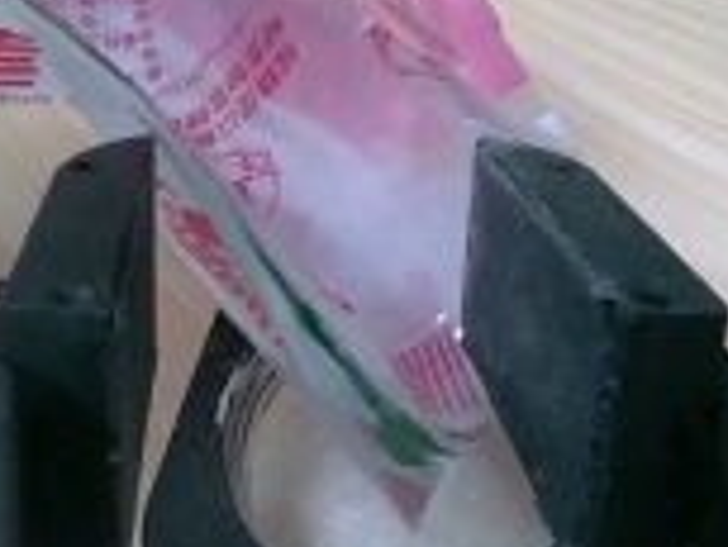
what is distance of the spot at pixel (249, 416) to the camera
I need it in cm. 17.8 centimeters
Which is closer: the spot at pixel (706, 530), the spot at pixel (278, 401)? the spot at pixel (706, 530)
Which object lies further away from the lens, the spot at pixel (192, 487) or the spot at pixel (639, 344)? the spot at pixel (192, 487)
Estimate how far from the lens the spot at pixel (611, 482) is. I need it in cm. 8.3 centimeters
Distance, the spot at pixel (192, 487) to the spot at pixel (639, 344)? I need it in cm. 10.1 centimeters
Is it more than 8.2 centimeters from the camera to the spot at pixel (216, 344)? yes
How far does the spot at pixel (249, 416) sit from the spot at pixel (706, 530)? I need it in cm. 10.6 centimeters
